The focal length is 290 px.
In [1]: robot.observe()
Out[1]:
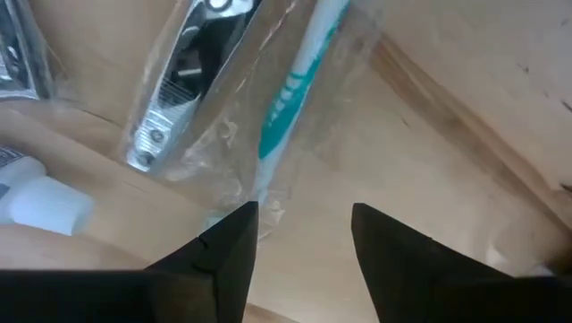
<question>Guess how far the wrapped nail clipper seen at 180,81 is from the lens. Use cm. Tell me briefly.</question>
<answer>It's about 9 centimeters away.</answer>
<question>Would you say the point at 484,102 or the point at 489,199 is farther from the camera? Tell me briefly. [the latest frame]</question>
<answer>I'd go with the point at 489,199.</answer>
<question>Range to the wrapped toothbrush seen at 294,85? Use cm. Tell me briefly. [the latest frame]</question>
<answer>Approximately 9 centimeters.</answer>
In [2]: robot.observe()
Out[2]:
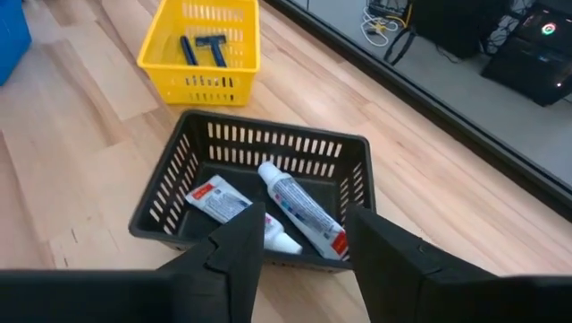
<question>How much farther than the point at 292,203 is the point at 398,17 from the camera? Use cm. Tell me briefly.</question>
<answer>Depth difference is 197 centimeters.</answer>
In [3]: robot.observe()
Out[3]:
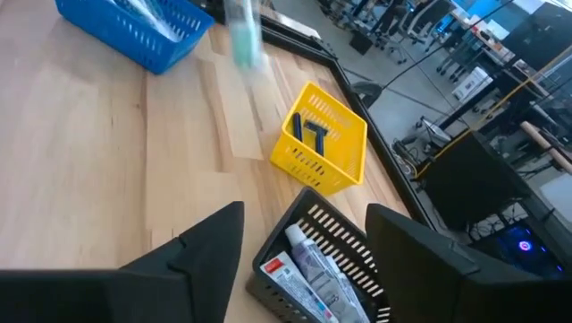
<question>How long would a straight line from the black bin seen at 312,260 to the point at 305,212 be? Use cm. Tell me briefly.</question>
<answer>It comes to 5 centimeters.</answer>
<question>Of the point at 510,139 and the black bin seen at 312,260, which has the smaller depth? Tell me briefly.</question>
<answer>The black bin seen at 312,260 sits closer.</answer>
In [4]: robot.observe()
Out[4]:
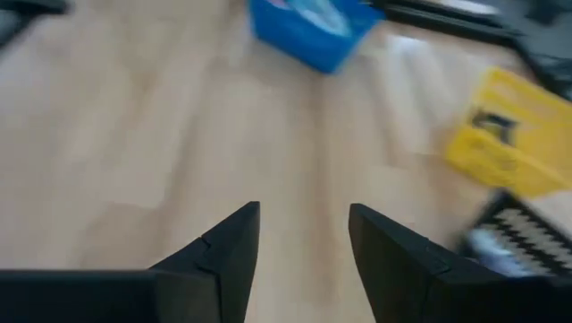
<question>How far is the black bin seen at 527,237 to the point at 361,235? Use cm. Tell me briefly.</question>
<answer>My estimate is 23 centimeters.</answer>
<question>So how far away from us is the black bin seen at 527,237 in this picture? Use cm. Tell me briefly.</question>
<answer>24 centimeters from the camera.</answer>
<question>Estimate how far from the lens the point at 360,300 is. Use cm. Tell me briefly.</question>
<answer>Roughly 22 centimeters from the viewpoint.</answer>
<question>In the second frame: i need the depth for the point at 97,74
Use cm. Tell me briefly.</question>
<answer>Somewhere near 33 centimeters.</answer>
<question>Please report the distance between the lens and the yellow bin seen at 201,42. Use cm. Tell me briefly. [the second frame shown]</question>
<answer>The yellow bin seen at 201,42 sits about 37 centimeters away.</answer>
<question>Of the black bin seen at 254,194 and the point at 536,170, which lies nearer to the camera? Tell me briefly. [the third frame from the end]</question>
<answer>Should be the black bin seen at 254,194.</answer>
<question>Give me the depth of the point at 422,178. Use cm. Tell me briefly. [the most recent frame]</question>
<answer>Around 30 centimeters.</answer>
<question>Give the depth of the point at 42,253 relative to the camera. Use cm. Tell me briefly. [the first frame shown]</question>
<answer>Depth: 13 centimeters.</answer>
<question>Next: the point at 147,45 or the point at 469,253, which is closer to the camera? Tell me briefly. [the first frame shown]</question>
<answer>That would be the point at 147,45.</answer>
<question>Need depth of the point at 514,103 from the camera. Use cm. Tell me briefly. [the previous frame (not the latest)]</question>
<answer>It's roughly 239 centimeters from the lens.</answer>
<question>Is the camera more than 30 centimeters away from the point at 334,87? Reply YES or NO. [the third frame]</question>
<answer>YES</answer>
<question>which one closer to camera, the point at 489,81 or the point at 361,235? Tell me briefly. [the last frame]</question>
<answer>The point at 361,235 is nearer.</answer>
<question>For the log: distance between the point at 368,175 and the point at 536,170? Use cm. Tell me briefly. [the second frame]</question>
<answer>Roughly 21 centimeters in a straight line.</answer>
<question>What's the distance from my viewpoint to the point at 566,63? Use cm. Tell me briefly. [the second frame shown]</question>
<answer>Its depth is about 168 centimeters.</answer>
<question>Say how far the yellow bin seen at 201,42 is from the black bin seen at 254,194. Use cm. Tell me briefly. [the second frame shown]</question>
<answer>I'd say 23 centimeters.</answer>
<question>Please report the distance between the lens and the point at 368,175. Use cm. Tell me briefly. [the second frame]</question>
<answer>About 22 centimeters.</answer>
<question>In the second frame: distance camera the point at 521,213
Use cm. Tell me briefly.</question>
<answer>Roughly 28 centimeters.</answer>
